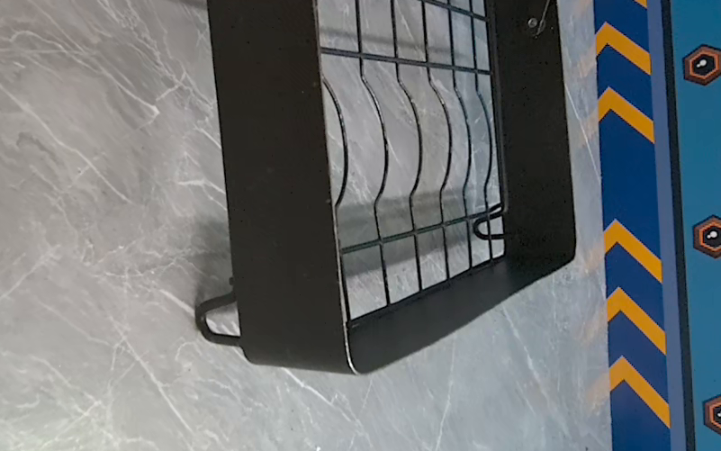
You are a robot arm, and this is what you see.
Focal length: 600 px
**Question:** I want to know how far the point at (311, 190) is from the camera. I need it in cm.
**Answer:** 20.0 centimeters

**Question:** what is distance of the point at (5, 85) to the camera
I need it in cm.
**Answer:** 18.2 centimeters

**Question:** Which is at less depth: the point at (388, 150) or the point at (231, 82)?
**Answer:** the point at (231, 82)

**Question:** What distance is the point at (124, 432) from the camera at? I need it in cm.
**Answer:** 21.4 centimeters

